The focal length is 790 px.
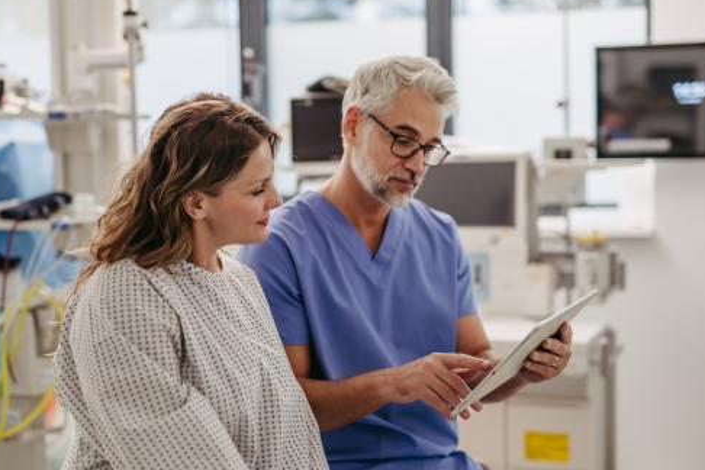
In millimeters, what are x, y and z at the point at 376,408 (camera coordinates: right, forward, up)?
(41, 1356, -299)

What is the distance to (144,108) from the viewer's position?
12.0ft

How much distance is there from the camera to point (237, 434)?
111 cm

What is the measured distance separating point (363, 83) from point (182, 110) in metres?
0.48

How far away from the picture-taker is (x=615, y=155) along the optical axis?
2749 millimetres

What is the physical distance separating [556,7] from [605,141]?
23.3 inches

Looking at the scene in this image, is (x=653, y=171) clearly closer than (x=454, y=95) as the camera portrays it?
No

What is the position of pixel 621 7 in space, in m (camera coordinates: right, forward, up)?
(1.15, 3.40, 0.97)

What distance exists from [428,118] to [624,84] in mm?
1493

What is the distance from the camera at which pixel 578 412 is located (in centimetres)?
224

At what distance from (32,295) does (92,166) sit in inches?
30.3

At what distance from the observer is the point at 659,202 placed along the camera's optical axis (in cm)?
308

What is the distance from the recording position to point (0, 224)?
230cm

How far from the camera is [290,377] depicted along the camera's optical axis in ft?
4.08

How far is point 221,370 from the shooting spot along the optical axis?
1103 mm

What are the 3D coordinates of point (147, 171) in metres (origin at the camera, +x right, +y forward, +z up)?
(-0.30, 1.13, 0.09)

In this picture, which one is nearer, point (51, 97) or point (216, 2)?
point (51, 97)

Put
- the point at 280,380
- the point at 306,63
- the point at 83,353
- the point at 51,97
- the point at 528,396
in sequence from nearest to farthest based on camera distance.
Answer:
the point at 83,353 < the point at 280,380 < the point at 528,396 < the point at 51,97 < the point at 306,63

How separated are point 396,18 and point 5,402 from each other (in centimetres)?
243

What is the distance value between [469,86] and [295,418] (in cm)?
266

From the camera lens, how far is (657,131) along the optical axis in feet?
9.02

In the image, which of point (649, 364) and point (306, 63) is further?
point (306, 63)

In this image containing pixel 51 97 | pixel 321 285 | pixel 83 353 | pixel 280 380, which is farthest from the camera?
pixel 51 97
